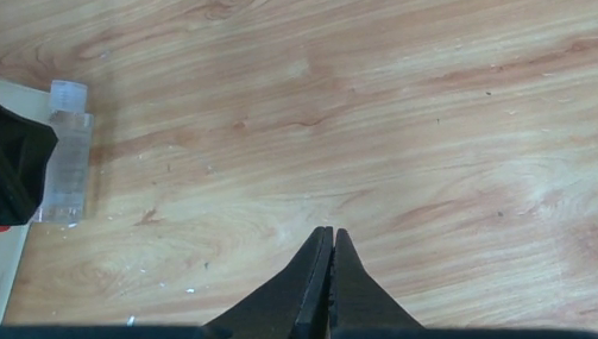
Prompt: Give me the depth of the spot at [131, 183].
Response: about 451mm

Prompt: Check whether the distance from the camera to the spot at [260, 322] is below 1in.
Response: no

